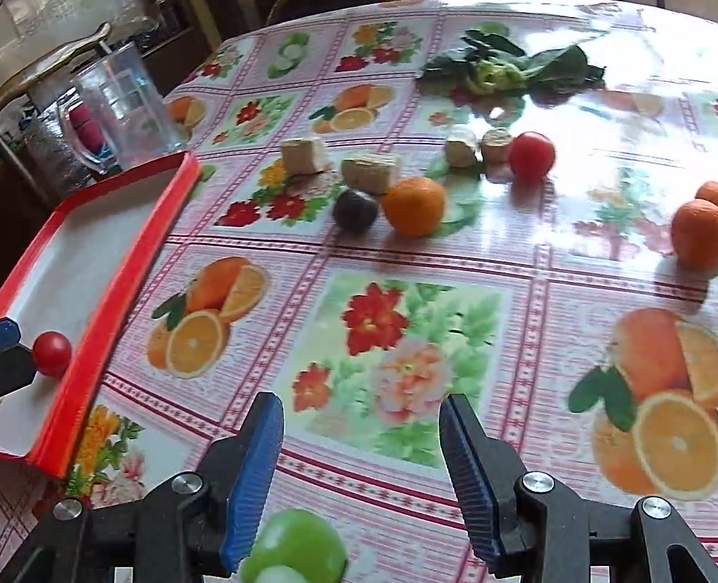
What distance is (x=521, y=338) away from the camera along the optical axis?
0.577 ft

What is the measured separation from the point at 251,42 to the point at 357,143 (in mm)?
323

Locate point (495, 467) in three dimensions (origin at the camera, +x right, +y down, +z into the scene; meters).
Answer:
(0.030, 0.038, 0.082)

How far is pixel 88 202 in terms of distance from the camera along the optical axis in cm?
40.3

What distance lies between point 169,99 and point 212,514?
55.6 centimetres

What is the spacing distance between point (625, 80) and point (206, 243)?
380 millimetres

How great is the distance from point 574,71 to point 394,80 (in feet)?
0.581

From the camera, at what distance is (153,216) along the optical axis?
286 millimetres

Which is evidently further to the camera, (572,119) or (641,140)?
(572,119)

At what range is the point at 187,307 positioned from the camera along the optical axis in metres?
0.250

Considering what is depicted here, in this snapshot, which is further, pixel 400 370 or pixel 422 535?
pixel 400 370

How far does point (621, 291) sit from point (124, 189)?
0.444 m

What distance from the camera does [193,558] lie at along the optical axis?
5.8 centimetres

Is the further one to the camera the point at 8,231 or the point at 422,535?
the point at 8,231

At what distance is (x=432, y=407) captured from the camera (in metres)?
0.166

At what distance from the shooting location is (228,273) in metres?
0.260

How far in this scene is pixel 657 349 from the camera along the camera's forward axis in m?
0.150

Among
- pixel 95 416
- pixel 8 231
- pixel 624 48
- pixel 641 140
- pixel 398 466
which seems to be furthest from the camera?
pixel 8 231

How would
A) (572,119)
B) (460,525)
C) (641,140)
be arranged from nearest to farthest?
(460,525) → (641,140) → (572,119)

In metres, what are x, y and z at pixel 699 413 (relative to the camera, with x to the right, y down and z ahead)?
(0.140, 0.050, 0.125)

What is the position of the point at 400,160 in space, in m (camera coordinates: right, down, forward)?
(0.027, -0.086, 0.264)

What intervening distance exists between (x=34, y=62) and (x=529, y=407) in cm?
103.1

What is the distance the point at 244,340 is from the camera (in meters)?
0.218
